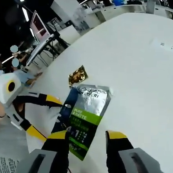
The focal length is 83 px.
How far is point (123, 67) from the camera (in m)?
0.18
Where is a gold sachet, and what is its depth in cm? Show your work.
Pixel: (76, 74)
Edge pixels: (68, 83), (85, 71)
Size in the image = √((85 - 68)² + (83 - 71)²) = 21 px
Real size ≈ 6.3 cm
Depth = focal length × real size / size in the image = 83 × 6.3 / 21 = 24.9 cm
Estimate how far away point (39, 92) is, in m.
0.35
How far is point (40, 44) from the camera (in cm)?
45.1
